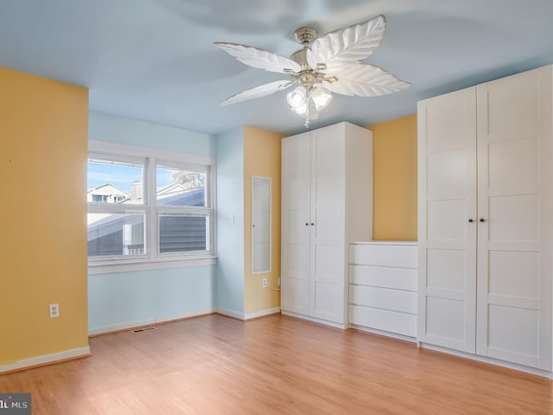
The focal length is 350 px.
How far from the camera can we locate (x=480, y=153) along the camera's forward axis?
9.71 feet

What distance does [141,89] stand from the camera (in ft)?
10.5

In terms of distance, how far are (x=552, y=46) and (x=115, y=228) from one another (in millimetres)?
4285

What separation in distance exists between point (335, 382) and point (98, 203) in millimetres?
3043

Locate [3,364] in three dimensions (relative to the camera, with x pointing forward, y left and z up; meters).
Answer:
(2.69, 2.10, -1.21)

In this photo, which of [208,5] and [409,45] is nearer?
[208,5]

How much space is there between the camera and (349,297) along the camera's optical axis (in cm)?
396

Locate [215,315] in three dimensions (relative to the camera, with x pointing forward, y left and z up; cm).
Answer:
(455, 80, -141)

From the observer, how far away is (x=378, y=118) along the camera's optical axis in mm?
4084

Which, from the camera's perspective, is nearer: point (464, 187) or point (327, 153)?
point (464, 187)

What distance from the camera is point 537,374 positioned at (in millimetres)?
2647

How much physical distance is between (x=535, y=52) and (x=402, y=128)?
1.59 metres

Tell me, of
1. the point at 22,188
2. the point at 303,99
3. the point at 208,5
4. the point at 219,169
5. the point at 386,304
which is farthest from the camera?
the point at 219,169

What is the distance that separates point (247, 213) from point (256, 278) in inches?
33.2

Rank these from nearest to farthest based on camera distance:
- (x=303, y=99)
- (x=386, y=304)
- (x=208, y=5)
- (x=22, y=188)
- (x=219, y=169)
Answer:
(x=208, y=5), (x=303, y=99), (x=22, y=188), (x=386, y=304), (x=219, y=169)

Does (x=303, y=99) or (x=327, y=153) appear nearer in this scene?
(x=303, y=99)

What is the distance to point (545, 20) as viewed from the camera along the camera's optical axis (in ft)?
7.03

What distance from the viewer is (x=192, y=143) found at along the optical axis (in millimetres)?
4600

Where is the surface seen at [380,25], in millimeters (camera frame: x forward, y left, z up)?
(1728, -513, 893)

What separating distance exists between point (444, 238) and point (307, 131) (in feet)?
7.18

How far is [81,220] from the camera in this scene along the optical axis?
3.15m

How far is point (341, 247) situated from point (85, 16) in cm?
310

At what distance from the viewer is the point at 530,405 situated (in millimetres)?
2231
